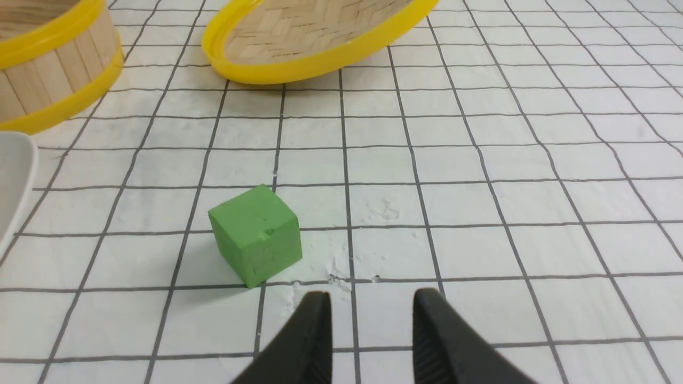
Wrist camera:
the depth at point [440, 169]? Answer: It's roughly 0.334 meters from the lens.
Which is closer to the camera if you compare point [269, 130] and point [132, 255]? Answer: I'd say point [132, 255].
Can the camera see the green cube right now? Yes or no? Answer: Yes
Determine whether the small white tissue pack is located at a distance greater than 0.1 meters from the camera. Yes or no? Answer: I can't find the small white tissue pack in this picture.
